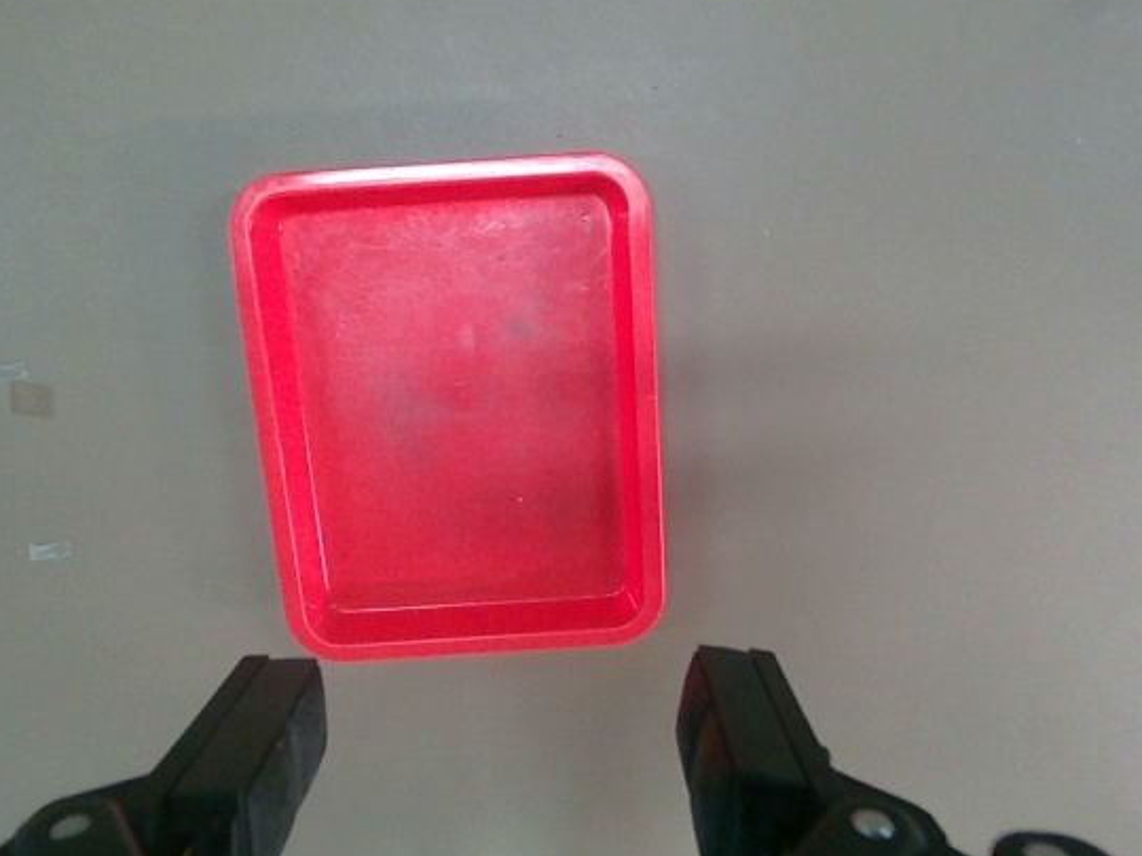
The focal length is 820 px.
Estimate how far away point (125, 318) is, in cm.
55.0
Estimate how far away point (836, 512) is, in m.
0.583
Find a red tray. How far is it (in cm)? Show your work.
Pixel: (462, 398)
Edge pixels: (436, 165), (468, 654)
Apparent size = sqrt((468 - 436)**2 + (654 - 165)**2) = 490 px
True size ~ 33.0 cm
Distance from the camera = focal length * true size / apparent size = 820 * 33.0 / 490 = 55.2 cm
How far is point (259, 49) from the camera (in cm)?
51.4
